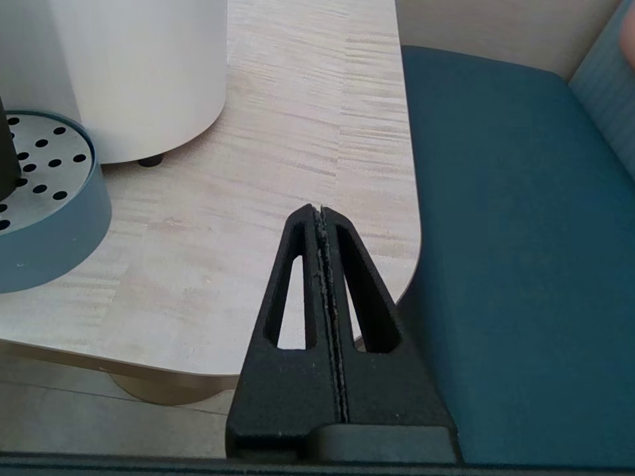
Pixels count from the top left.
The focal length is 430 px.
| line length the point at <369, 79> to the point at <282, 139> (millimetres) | 151 |
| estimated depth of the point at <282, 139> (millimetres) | 382 |
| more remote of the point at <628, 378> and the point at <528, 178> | point at <528, 178> |
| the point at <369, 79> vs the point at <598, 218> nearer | point at <369, 79> |
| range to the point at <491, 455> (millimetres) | 512 |
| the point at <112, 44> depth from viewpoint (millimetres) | 250 |
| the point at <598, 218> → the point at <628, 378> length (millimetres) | 329 |
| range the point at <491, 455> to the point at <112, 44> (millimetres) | 559 |
